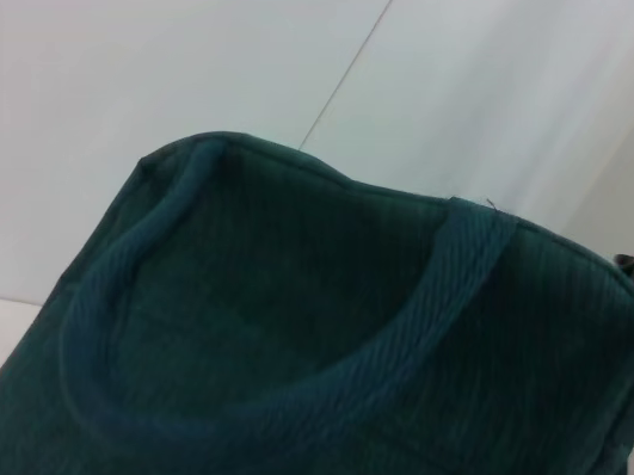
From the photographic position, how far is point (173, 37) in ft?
1.619

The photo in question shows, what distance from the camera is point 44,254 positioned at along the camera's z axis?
511 millimetres

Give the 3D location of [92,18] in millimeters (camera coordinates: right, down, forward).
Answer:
(-133, -130, 442)

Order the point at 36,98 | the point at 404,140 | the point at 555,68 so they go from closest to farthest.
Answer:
the point at 36,98
the point at 404,140
the point at 555,68

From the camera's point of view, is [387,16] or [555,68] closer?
[387,16]

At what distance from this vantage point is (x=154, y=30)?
0.479m

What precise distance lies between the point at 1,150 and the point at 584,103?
97.5cm

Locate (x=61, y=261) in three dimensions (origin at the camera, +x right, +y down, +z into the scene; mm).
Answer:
(-183, 18, 526)

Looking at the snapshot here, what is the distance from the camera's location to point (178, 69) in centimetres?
51.0

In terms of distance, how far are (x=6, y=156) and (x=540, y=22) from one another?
68.2 centimetres

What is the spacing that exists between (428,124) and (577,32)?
33.3 cm

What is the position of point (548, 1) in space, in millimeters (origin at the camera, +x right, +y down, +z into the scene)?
(280, -286, 891)

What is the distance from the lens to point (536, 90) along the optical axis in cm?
100.4

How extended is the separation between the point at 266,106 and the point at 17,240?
0.729 feet

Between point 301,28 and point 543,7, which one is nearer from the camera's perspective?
point 301,28

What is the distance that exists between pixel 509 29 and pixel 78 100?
21.99 inches

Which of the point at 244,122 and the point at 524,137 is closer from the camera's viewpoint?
the point at 244,122

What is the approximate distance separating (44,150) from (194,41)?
126mm

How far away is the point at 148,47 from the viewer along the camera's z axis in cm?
48.2

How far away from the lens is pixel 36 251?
1.653 feet

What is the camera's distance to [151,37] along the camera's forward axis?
479 millimetres

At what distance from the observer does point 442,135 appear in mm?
862

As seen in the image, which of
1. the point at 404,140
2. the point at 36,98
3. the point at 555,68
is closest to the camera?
the point at 36,98
